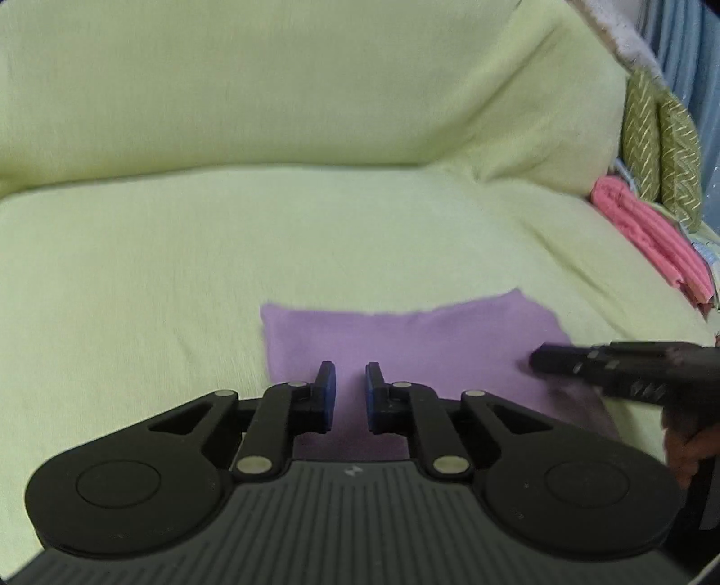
the point at 298,136 or the point at 211,213 farther away: the point at 298,136
the point at 460,110–the point at 298,136 distance: 11.8 in
further back: the point at 205,239 or the point at 460,110: the point at 460,110
Distance (the point at 211,213, the point at 214,61): 8.5 in
camera depth of the point at 424,429: 3.0 in
measured depth of the point at 214,61: 13.5 in
the point at 418,479 depth estimate: 2.3 in
true distance the point at 418,479 to the point at 424,429: 0.7 in
